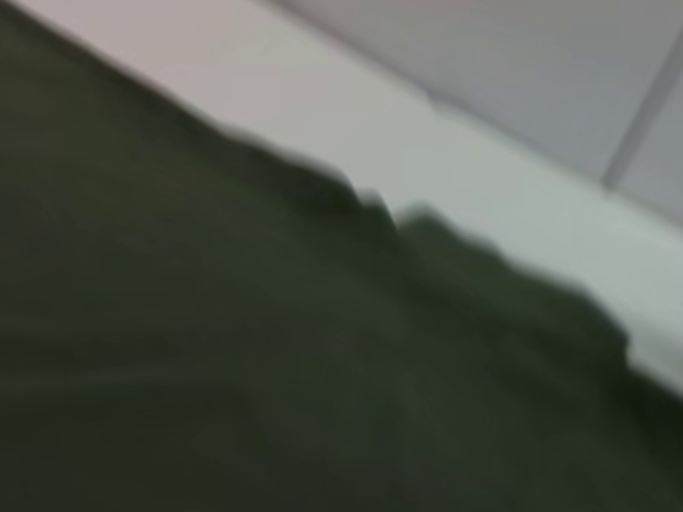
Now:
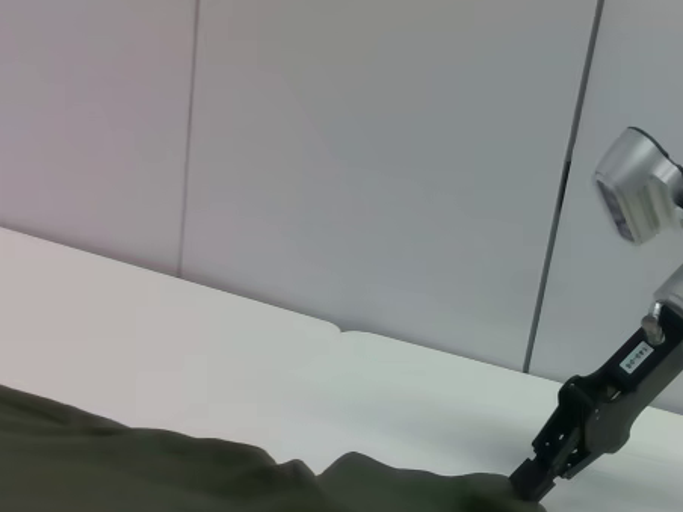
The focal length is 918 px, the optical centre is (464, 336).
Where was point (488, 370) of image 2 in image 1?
[568, 177]
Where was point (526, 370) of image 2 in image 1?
[609, 185]
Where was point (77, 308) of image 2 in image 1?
[181, 10]
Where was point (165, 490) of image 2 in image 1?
[248, 192]
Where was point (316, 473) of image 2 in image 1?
[394, 217]
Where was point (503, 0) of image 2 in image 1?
out of view
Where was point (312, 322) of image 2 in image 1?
[404, 86]
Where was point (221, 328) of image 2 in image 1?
[316, 67]
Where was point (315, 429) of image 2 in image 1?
[394, 181]
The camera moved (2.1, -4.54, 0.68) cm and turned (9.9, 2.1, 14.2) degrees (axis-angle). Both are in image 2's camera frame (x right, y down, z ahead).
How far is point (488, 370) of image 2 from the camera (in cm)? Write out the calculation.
Same point in image 1: (568, 177)
Lens distortion: small
Corrected for the turn = (568, 177) rotated by (-9.9, -2.1, -14.2) degrees = (511, 320)
Shift in y = 320 - 370 = -50 px
Pixels from centre = 320 - 336 = -16 px
Depth = (focal length * move down - pixels from centre * move ahead) / shift = (918 * (-4.54) - (-16) * 0.68) / (-50) = (-4167.72 - (-10.88)) / (-50) = -4156.84 / (-50) = 83.1 cm
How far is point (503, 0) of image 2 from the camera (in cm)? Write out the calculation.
Same point in image 1: out of view, so can't triangulate
Estimated depth: about 77.0 cm
